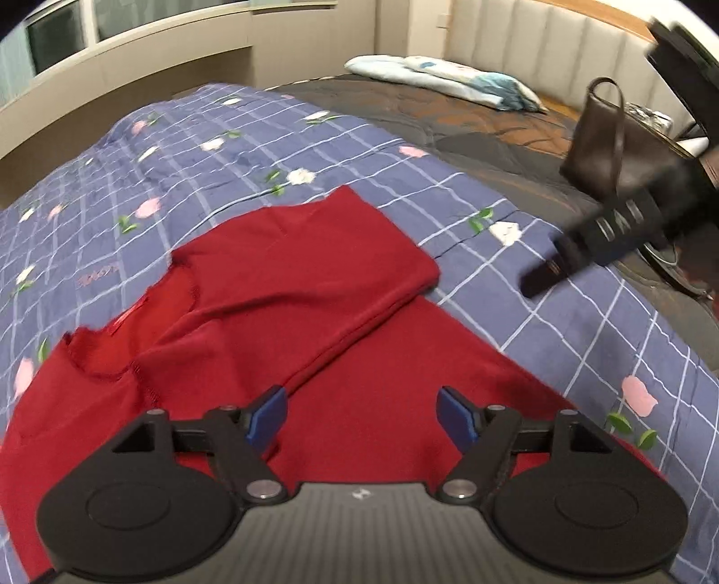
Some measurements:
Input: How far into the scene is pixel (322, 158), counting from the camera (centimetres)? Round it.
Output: 41 centimetres
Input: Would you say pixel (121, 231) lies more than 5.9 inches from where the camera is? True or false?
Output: true
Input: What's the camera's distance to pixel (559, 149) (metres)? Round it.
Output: 0.58 metres
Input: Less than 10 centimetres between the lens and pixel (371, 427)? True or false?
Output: false
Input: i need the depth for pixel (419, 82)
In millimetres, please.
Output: 827 millimetres
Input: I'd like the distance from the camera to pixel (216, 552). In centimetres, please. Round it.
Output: 4 centimetres
